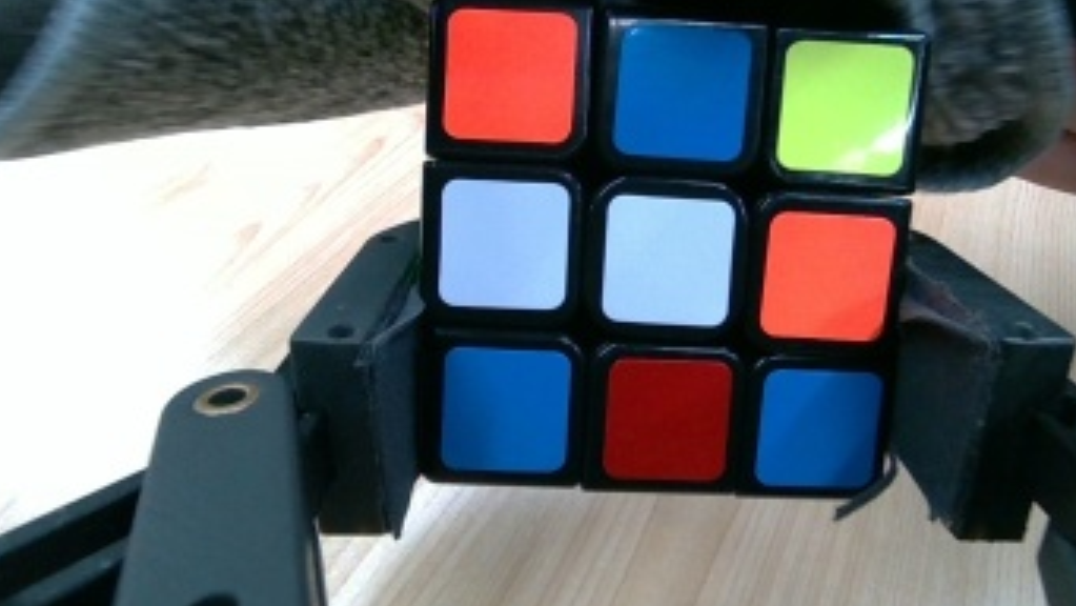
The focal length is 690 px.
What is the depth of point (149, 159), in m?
0.354
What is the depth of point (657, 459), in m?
0.088
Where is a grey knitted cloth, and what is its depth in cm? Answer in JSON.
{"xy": [222, 11], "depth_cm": 9.9}
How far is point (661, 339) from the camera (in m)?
0.086
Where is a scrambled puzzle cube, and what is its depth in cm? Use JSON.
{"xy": [664, 216], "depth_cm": 8.4}
